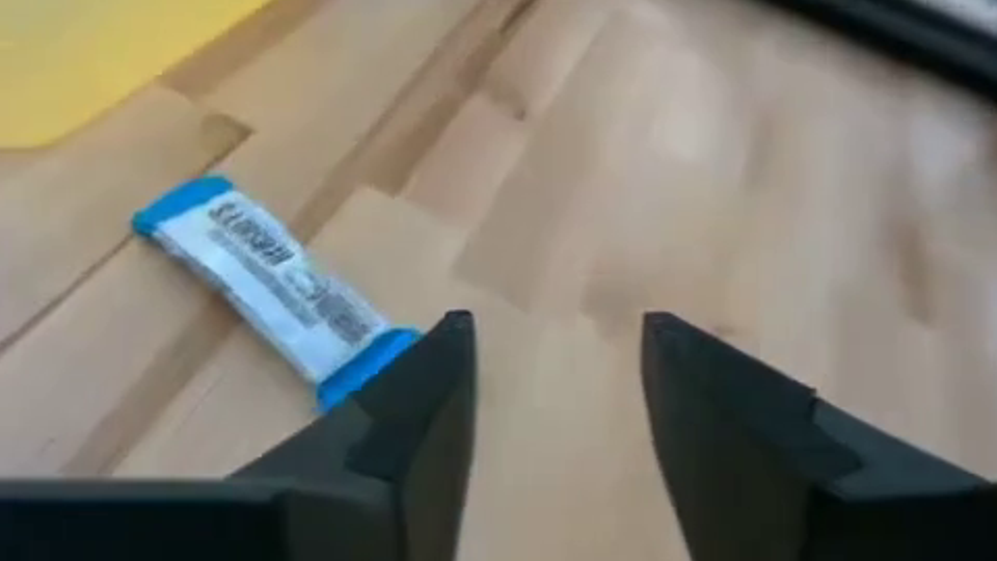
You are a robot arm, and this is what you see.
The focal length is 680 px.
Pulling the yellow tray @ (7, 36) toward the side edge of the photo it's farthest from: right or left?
right

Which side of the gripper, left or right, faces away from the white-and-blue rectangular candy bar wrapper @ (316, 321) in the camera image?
right

